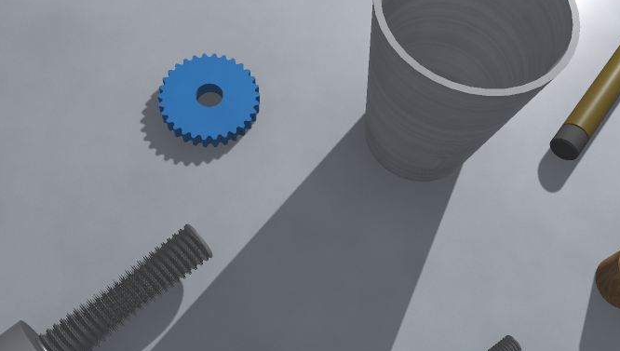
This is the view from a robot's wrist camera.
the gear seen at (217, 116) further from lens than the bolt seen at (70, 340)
yes
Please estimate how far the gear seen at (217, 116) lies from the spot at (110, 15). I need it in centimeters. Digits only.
9.4
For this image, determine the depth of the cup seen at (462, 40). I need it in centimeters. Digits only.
31.9
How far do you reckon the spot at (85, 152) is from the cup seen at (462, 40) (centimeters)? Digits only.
19.9
